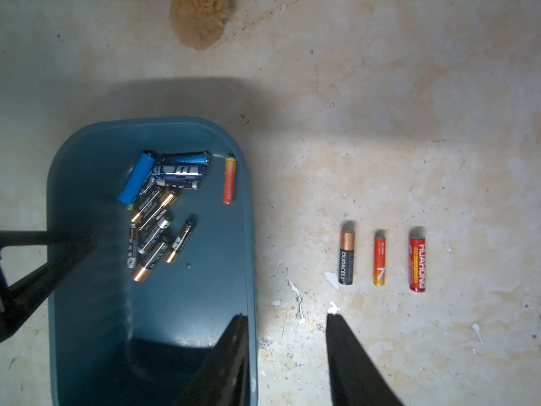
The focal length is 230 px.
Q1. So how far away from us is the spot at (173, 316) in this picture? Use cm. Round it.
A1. 25 centimetres

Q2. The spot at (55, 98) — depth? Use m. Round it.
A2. 0.26 metres

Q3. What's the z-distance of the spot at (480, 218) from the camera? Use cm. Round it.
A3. 21 centimetres

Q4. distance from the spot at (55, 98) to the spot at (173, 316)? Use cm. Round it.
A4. 26 centimetres

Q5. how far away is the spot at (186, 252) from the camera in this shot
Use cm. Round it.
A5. 25 centimetres

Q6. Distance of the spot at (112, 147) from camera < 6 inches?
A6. no

